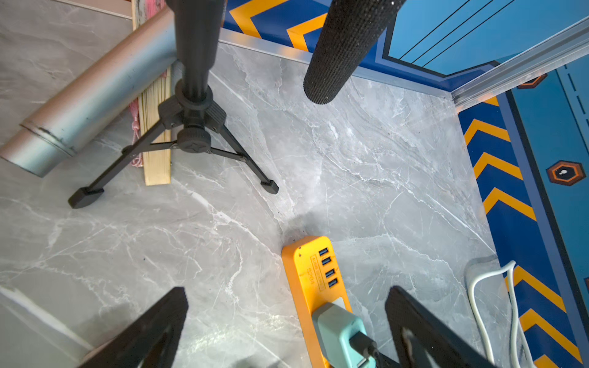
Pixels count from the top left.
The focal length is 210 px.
Query: Is pixel (129, 182) or is pixel (425, 106) the farther one from the camera?
Result: pixel (425, 106)
Query: Is pixel (478, 129) or is pixel (208, 13) the farther one from the camera?
Result: pixel (478, 129)
Query: Is pixel (245, 208) or is pixel (473, 25) the farther one from the camera?
Result: pixel (473, 25)
Query: How far from the camera would you say pixel (409, 51) is? Roughly is fine. Don't use digits.
Result: thirty-eight centimetres
Query: In three-dimensional space, how far apart are pixel (245, 208) and pixel (478, 129)? Roughly is fine. Don't use digits.
Result: sixty-two centimetres
Query: Measure the straight-line distance from pixel (208, 13) to pixel (409, 51). Roughly is fine. Don't use digits.
Result: forty-three centimetres
